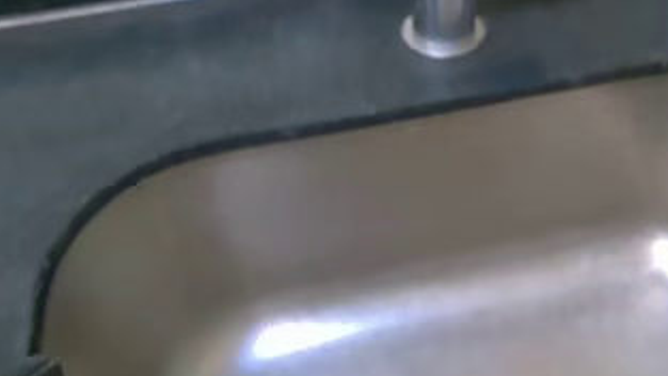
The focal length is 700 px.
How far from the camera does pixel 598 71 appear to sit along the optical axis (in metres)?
0.378

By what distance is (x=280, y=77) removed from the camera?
39.3cm

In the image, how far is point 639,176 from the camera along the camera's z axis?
376 mm

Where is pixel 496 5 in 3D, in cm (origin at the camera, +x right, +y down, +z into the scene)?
(10.0, -11.2, 41.7)

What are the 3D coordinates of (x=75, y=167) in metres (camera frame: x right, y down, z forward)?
(-0.128, -0.010, 0.365)

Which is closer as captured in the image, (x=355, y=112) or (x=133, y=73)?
(x=355, y=112)

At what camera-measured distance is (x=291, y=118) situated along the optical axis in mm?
374

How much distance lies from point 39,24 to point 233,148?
0.161 m

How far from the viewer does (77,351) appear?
1.084 ft

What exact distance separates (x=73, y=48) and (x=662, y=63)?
13.39 inches

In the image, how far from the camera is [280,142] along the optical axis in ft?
1.220

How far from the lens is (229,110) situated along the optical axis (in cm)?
38.1

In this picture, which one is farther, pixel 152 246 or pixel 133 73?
pixel 133 73

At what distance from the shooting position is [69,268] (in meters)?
0.338

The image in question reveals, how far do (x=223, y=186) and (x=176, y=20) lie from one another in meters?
0.118

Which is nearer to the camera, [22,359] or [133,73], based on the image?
[22,359]

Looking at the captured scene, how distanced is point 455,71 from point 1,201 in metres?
0.241

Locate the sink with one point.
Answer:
(366,289)
